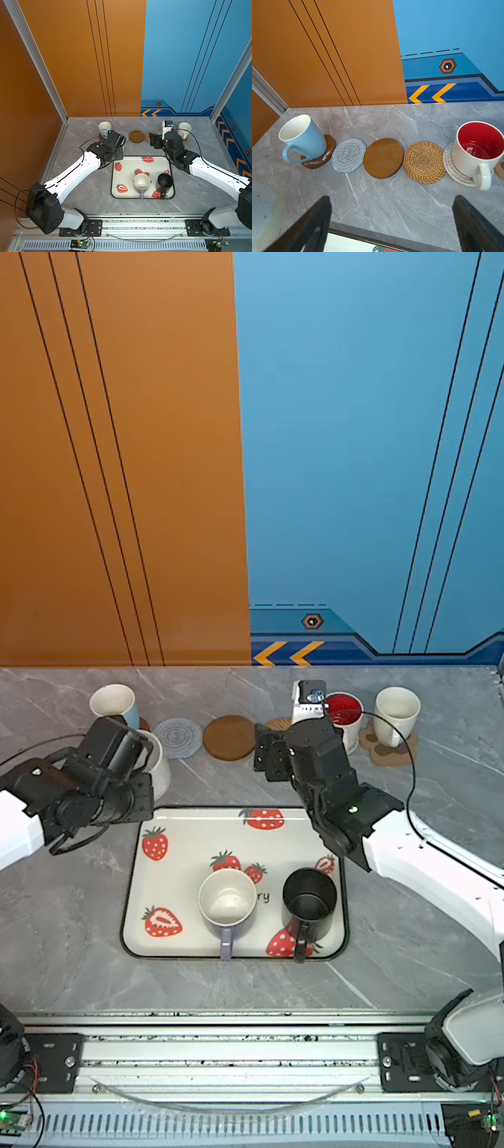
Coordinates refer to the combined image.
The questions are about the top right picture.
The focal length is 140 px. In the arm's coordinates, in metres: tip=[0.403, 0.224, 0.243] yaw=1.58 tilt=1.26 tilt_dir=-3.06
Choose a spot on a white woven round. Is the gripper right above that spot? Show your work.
White woven round: at (450, 166)
Where the gripper would land: (419, 245)
Error right in the picture ≈ 0.089 m
Error up in the picture ≈ 0.130 m
Picture right, in the arm's axes = (cos(yaw), sin(yaw)) = (cos(1.58), sin(1.58)) = (-0.009, 1.000)
Picture up, in the arm's axes = (-sin(yaw), cos(yaw)) = (-1.000, -0.009)
Move = error right · picture right + error up · picture up = 0.089 · (-0.009, 1.000) + 0.130 · (-1.000, -0.009) = (-0.131, 0.088) m
Target = tip + move = (0.403, 0.224) + (-0.131, 0.088) = (0.272, 0.312) m
Distance to move = √((-0.131)² + 0.088²) = 0.158 m
Lined up (within 0.02 m)? 0.158 ≥ 0.02, so no
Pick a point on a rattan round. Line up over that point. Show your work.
Rattan round: at (424, 162)
Where the gripper would land: (419, 245)
Error right in the picture ≈ 0.032 m
Error up in the picture ≈ 0.150 m
Picture right, in the arm's axes = (cos(yaw), sin(yaw)) = (cos(1.58), sin(1.58)) = (-0.009, 1.000)
Picture up, in the arm's axes = (-sin(yaw), cos(yaw)) = (-1.000, -0.009)
Move = error right · picture right + error up · picture up = 0.032 · (-0.009, 1.000) + 0.150 · (-1.000, -0.009) = (-0.150, 0.031) m
Target = tip + move = (0.403, 0.224) + (-0.150, 0.031) = (0.253, 0.255) m
Distance to move = √((-0.150)² + 0.031²) = 0.153 m
Lined up already (within 0.02 m)? 0.153 ≥ 0.02, so no
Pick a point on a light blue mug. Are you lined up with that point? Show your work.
Light blue mug: at (303, 136)
Where the gripper would land: (419, 245)
Error right in the picture ≈ -0.249 m
Error up in the picture ≈ 0.194 m
Picture right, in the arm's axes = (cos(yaw), sin(yaw)) = (cos(1.58), sin(1.58)) = (-0.009, 1.000)
Picture up, in the arm's axes = (-sin(yaw), cos(yaw)) = (-1.000, -0.009)
Move = error right · picture right + error up · picture up = -0.249 · (-0.009, 1.000) + 0.194 · (-1.000, -0.009) = (-0.192, -0.251) m
Target = tip + move = (0.403, 0.224) + (-0.192, -0.251) = (0.211, -0.027) m
Distance to move = √((-0.192)² + (-0.251)²) = 0.316 m
Lined up (within 0.02 m)? 0.316 ≥ 0.02, so no
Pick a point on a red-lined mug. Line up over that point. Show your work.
Red-lined mug: at (479, 150)
Where the gripper would land: (419, 245)
Error right in the picture ≈ 0.161 m
Error up in the picture ≈ 0.155 m
Picture right, in the arm's axes = (cos(yaw), sin(yaw)) = (cos(1.58), sin(1.58)) = (-0.009, 1.000)
Picture up, in the arm's axes = (-sin(yaw), cos(yaw)) = (-1.000, -0.009)
Move = error right · picture right + error up · picture up = 0.161 · (-0.009, 1.000) + 0.155 · (-1.000, -0.009) = (-0.156, 0.160) m
Target = tip + move = (0.403, 0.224) + (-0.156, 0.160) = (0.247, 0.384) m
Distance to move = √((-0.156)² + 0.160²) = 0.223 m
Lined up already (within 0.02 m)? 0.223 ≥ 0.02, so no
